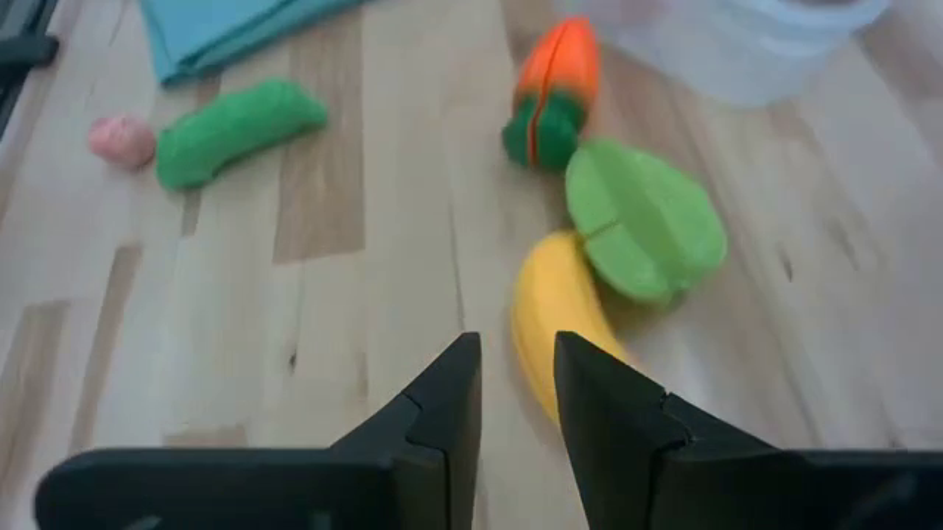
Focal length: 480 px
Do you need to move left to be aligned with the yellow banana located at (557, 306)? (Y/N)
N.
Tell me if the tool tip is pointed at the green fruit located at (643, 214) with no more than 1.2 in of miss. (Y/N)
N.
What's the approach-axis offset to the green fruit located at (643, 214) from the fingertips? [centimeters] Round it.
8 cm.
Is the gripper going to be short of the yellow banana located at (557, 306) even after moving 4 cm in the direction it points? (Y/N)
Y.
